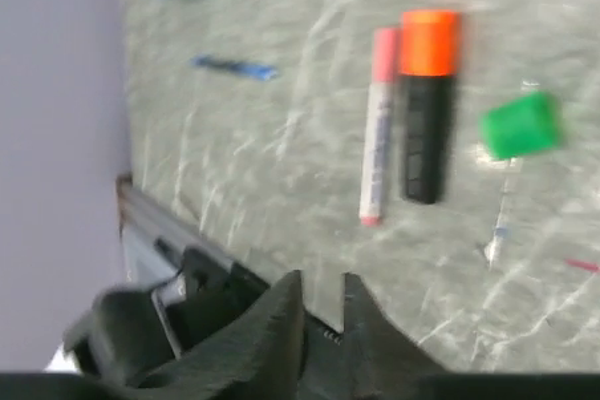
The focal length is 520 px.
For the green cap at (522, 128) to be kept by the crop, which half of the frame should be trimmed off, left or right? -> Left.
Would a gripper entering from the left border of the photo reach the green cap at (522, 128) sooner than one entering from the right border? -> No.
